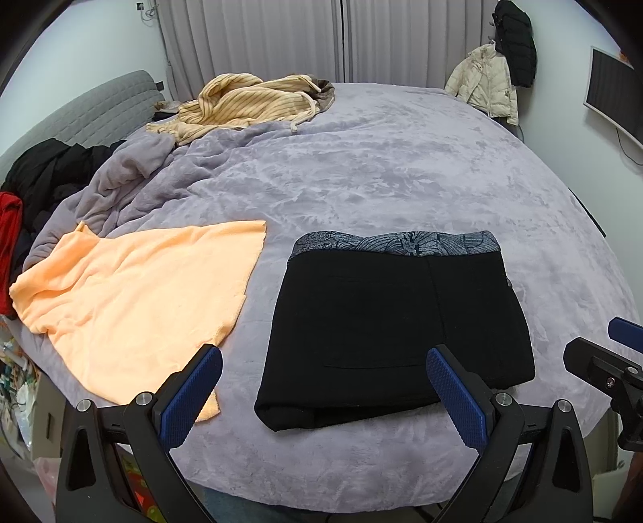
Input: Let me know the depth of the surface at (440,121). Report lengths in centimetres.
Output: 72.5 centimetres.
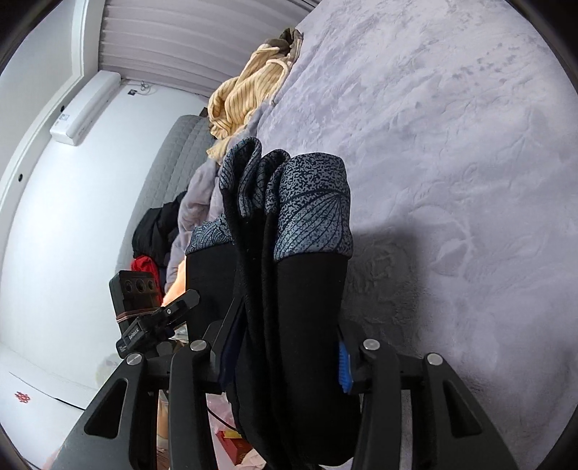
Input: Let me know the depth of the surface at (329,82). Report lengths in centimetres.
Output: 31.9 centimetres.
